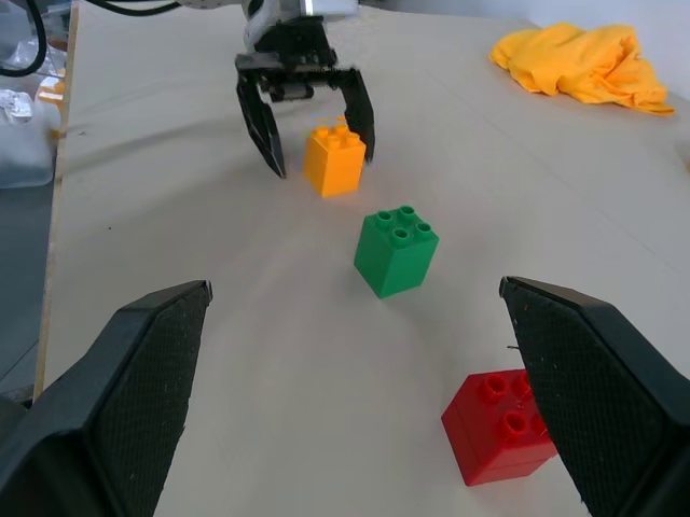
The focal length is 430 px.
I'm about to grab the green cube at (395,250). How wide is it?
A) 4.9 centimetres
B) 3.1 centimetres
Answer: A)
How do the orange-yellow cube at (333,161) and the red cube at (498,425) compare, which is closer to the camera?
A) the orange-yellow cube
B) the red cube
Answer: B)
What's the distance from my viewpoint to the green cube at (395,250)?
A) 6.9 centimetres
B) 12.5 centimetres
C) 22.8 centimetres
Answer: C)
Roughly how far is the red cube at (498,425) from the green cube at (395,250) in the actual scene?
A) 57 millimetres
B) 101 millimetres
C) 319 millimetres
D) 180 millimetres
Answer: B)
